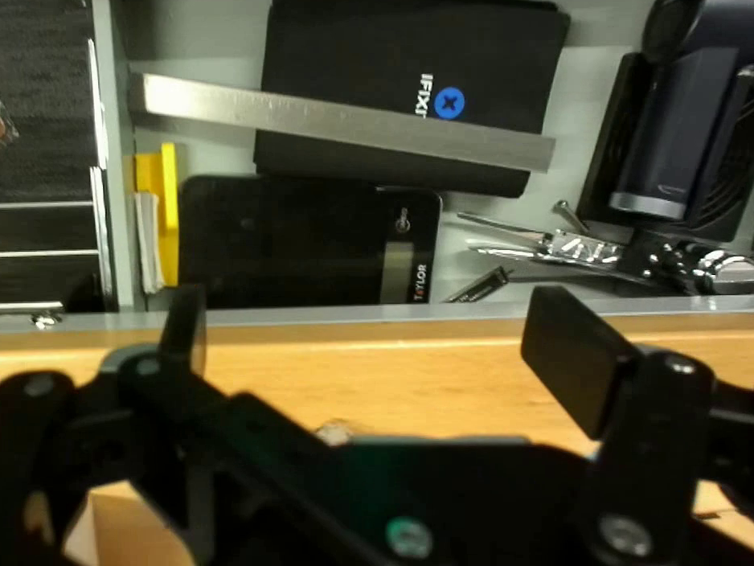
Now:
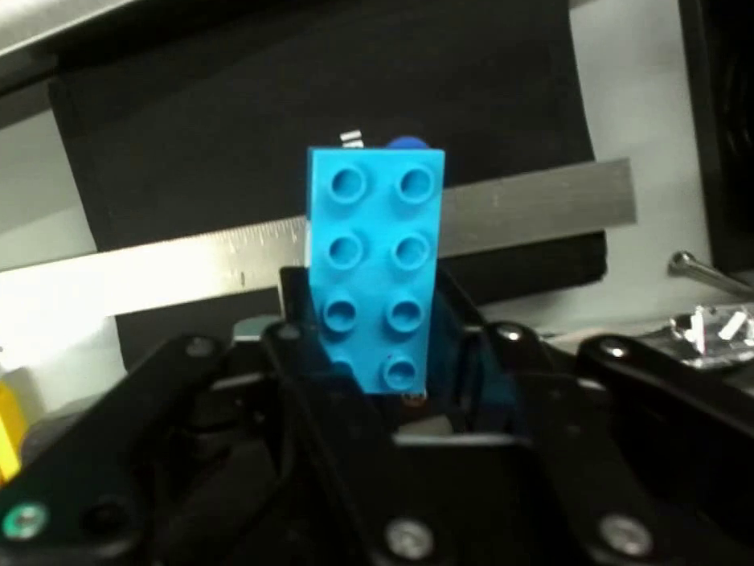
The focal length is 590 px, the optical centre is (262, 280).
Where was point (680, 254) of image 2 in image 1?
[562, 201]
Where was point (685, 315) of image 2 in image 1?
[551, 234]
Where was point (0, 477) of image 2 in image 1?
[160, 200]
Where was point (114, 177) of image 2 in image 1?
[286, 50]
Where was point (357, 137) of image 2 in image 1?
[430, 79]
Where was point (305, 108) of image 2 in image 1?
[407, 51]
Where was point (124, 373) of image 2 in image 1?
[254, 169]
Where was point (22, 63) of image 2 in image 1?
out of view
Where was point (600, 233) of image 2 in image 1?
[527, 172]
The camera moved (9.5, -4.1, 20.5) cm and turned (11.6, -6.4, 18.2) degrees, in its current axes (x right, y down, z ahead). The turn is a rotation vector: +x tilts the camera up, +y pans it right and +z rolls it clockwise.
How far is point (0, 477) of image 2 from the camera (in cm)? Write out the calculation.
In image 1: (160, 200)
Lens distortion: small
Without the rotation = (160, 200) rotated by (-11.6, 6.4, -18.2) degrees = (225, 343)
Parallax in x = 225 - 0 = 225 px
Pixels from centre = 225 - 262 = -37 px
Depth = (focal length · move right - pixels from centre · move ahead) / parallax = (590 · 9.5 - (-37) · 20.5) / 225 = (5605 - (-758.5)) / 225 = 6363.5 / 225 = 28.3 cm
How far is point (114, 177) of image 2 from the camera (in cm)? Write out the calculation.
In image 1: (286, 50)
Lens distortion: small
Without the rotation = (286, 50) rotated by (-11.6, 6.4, -18.2) degrees = (297, 170)
Parallax in x = 297 - 114 = 183 px
Pixels from centre = 297 - 262 = 35 px
Depth = (focal length · move right - pixels from centre · move ahead) / parallax = (590 · 9.5 - 35 · 20.5) / 183 = (5605 - 717.5) / 183 = 4887.5 / 183 = 26.7 cm
